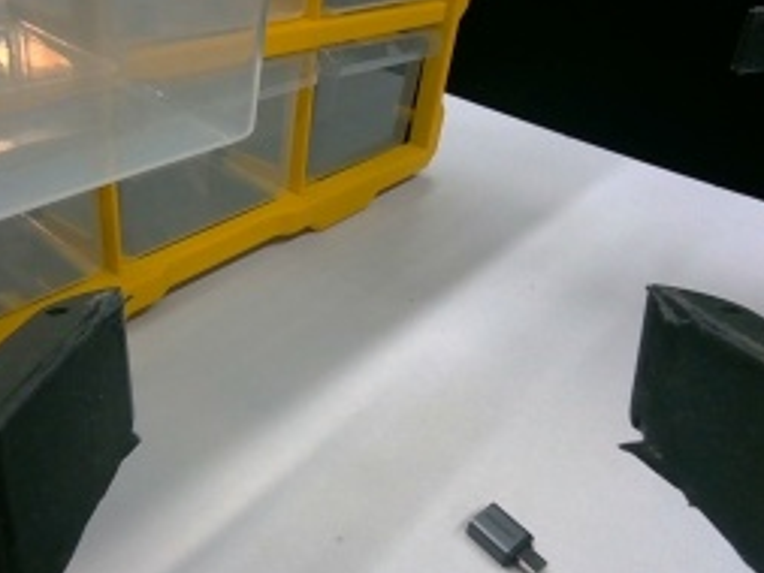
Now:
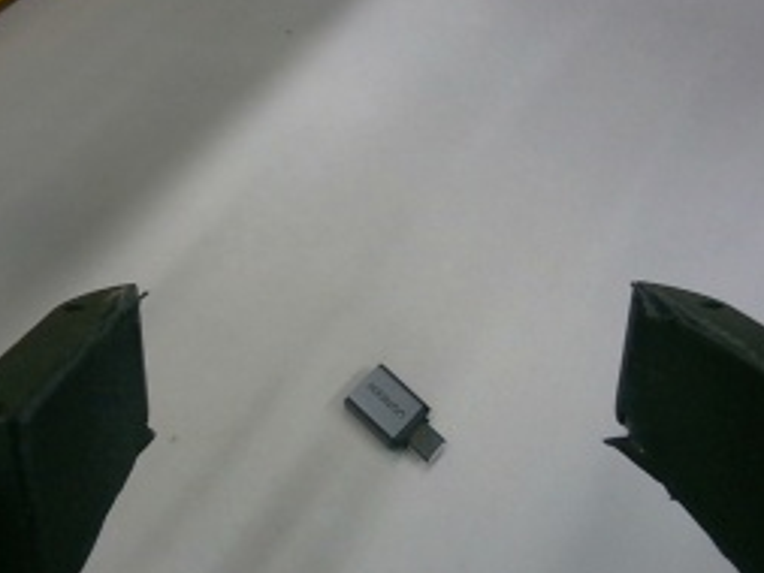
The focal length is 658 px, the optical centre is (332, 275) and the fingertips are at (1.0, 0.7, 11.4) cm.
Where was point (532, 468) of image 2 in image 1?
out of view
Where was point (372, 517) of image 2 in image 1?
out of view
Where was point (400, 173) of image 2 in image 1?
[495, 389]
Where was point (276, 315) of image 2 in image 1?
[411, 466]
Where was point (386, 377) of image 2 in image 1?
[498, 513]
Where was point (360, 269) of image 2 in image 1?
[472, 444]
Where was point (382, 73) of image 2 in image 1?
[476, 330]
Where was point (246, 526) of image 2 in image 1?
out of view
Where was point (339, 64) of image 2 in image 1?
[446, 322]
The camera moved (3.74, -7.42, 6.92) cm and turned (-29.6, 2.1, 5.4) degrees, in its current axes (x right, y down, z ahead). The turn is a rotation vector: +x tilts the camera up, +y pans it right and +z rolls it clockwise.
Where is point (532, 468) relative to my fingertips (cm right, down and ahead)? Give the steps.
Same point in image 1: out of view, so can't triangulate
Depth by eye ≈ 17.3 cm
Right of the camera = (x − centre x) × depth / focal length = (532 − 332) × 17.3 / 658 = 5.3 cm
Down from the camera = (y − centre y) × depth / focal length = (468 − 275) × 17.3 / 658 = 5.1 cm
From the fingertips = (right, down, depth) − fingertips = (5.3, 5.1, 17.3) − (1.0, 0.7, 11.4) = (4.3, 4.4, 5.9) cm
If I closed now, would that point be between the fingertips? no
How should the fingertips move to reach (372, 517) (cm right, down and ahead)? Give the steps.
Same point in image 1: out of view, so can't triangulate
Depth by eye ≈ 16.4 cm
Right of the camera = (x − centre x) × depth / focal length = (372 − 332) × 16.4 / 658 = 1.0 cm
Down from the camera = (y − centre y) × depth / focal length = (517 − 275) × 16.4 / 658 = 6.0 cm
From the fingertips = (right, down, depth) − fingertips = (1.0, 6.0, 16.4) − (1.0, 0.7, 11.4) = (0.0, 5.3, 5.0) cm
If I closed now, would that point be between the fingertips? no
